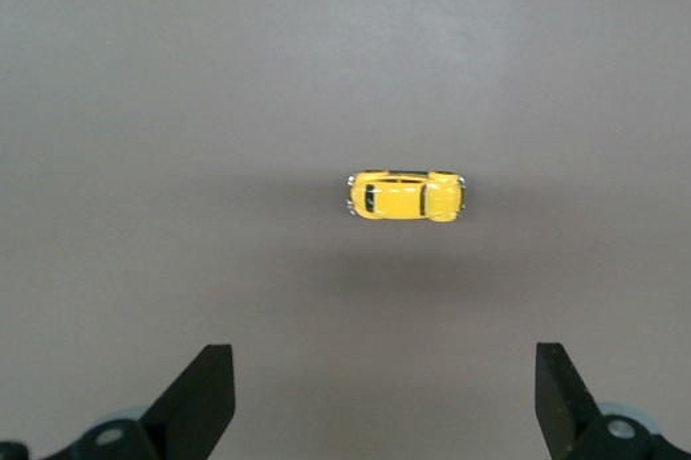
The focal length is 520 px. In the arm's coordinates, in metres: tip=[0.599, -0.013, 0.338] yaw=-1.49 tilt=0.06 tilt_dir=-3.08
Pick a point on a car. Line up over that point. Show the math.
Car: pixel (405, 194)
Going straight down, the gripper lands at: (407, 179)
Offset right in the image: about -0.002 m
Offset up in the image: about -0.012 m
Image right, in the arm's axes = (cos(yaw), sin(yaw)) = (cos(-1.49), sin(-1.49)) = (0.081, -0.997)
Image up, in the arm's axes = (-sin(yaw), cos(yaw)) = (0.997, 0.081)
Move = offset right * image right + offset up * image up = -0.002 * (0.081, -0.997) + (-0.012) * (0.997, 0.081) = (-0.012, 0.001) m
Target = tip + move = (0.599, -0.013) + (-0.012, 0.001) = (0.587, -0.012) m
Length of the move = sqrt((-0.012)^2 + 0.001^2) = 0.012 m
Lined up before the move (within 0.02 m)? 0.012 < 0.02, so yes
